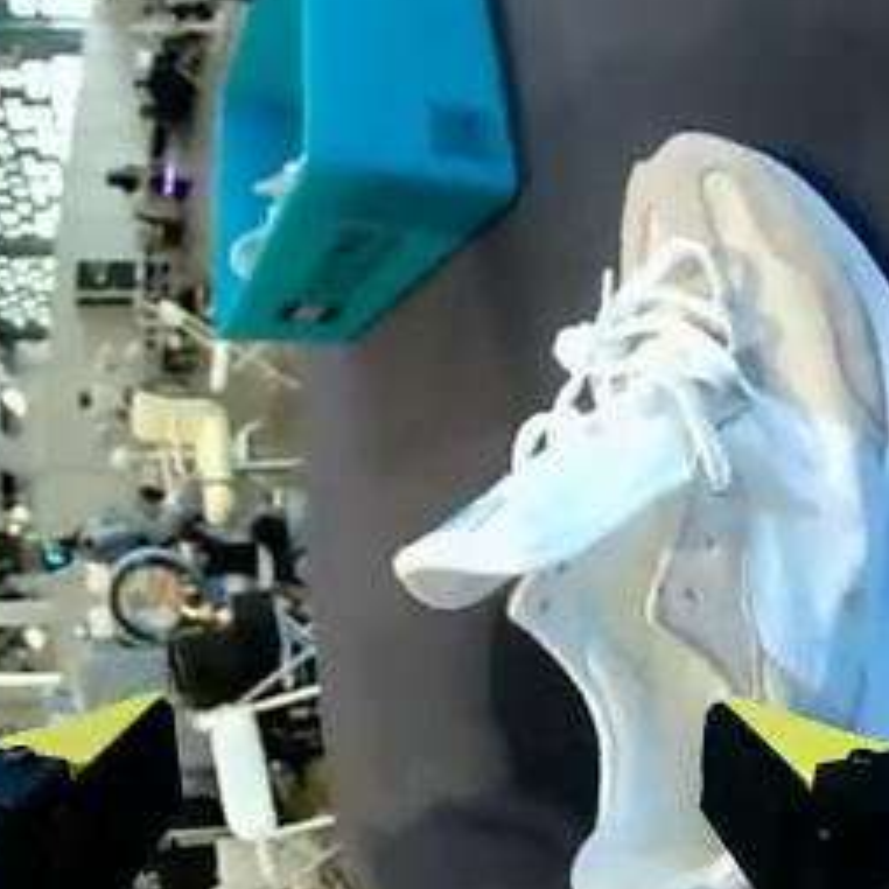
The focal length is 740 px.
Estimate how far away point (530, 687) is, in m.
0.458
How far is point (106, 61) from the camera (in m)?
5.868
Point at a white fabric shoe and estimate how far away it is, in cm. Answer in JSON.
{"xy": [694, 523], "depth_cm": 18.7}
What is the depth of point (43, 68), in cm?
563.2
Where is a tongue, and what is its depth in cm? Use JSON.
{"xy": [600, 474], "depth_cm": 18.6}
